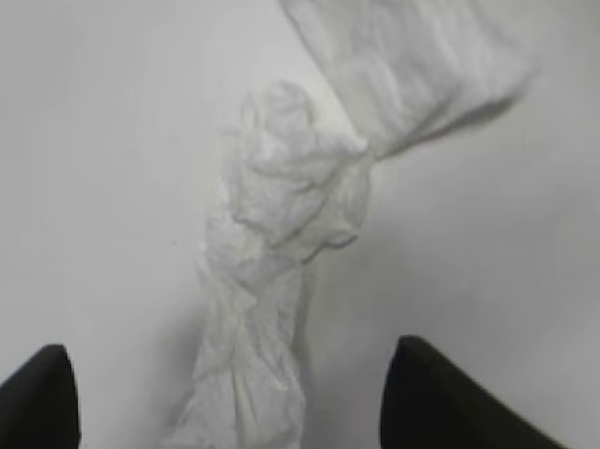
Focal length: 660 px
- How far from the tips of my gripper is the long twisted waste paper scrap at 268,323? Answer in a sentence.
- The fingertips are 0.037 m from the long twisted waste paper scrap at 268,323.
